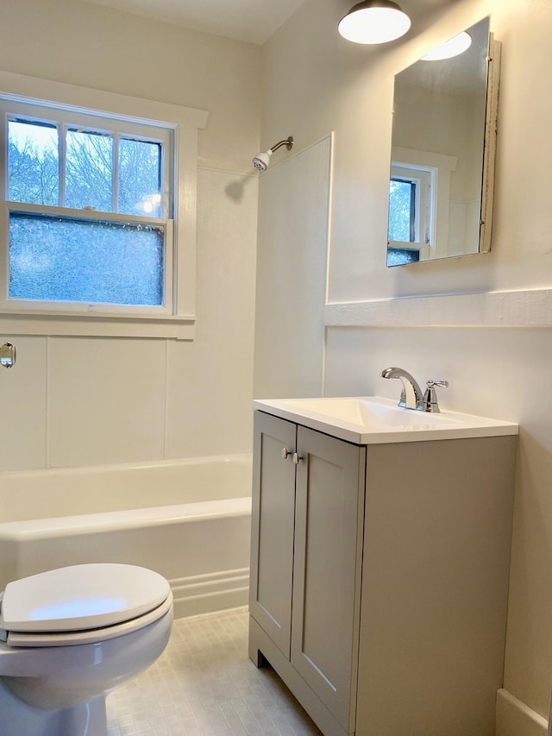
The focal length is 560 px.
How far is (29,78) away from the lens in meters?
2.44

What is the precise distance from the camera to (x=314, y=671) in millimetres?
1454

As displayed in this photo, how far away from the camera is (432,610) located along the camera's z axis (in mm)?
1370

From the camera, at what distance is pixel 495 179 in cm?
150

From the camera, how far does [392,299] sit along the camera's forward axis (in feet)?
6.18

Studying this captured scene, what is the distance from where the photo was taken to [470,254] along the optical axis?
1.55 metres

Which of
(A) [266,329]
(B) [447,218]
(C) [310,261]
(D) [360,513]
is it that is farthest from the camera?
(A) [266,329]

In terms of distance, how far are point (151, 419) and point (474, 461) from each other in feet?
5.94

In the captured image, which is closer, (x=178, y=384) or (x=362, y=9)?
(x=362, y=9)

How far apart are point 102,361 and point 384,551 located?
1823mm

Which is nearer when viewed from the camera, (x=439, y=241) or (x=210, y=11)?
(x=439, y=241)

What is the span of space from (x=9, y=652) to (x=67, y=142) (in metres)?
2.21

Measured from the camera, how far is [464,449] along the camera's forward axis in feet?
4.54

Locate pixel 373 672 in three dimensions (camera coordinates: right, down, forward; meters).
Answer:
(0.23, 0.71, 1.31)

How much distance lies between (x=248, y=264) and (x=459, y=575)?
203 cm

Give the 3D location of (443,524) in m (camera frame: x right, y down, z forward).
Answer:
(0.41, 0.38, 1.37)

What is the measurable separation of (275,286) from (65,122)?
4.04 feet

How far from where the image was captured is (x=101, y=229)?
8.82 feet

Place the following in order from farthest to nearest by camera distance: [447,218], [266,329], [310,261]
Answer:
[266,329], [310,261], [447,218]

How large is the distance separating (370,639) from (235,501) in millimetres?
1053

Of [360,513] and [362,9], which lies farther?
[362,9]

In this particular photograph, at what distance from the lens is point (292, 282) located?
2.62 metres

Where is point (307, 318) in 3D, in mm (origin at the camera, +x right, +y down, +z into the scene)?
(140, -219, 2480)
